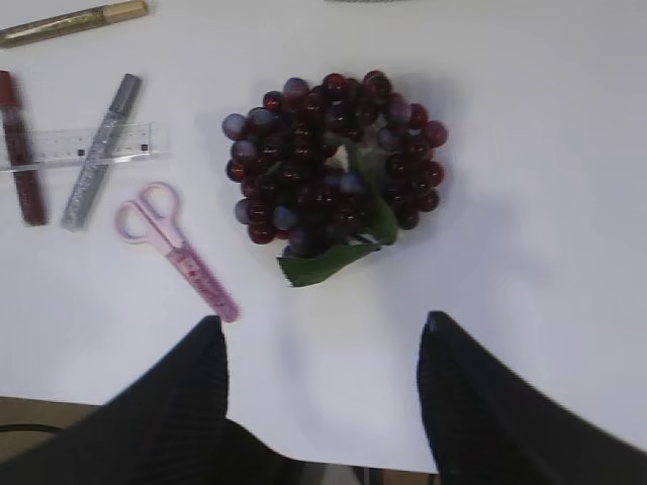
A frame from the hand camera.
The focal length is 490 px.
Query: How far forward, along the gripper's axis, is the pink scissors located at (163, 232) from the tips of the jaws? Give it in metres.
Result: 0.245 metres.
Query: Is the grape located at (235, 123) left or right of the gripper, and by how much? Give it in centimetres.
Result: Left: 5.2 centimetres.
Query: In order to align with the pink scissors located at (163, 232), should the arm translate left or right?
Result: Left.
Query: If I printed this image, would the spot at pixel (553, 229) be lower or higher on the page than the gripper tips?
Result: Higher.
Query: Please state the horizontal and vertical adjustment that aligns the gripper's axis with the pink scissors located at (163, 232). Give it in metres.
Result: Left: 0.116 metres, then down: 0.090 metres.
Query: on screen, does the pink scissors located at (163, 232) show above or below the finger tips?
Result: Above.
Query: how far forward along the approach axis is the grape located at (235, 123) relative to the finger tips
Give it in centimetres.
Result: 22.7 centimetres.
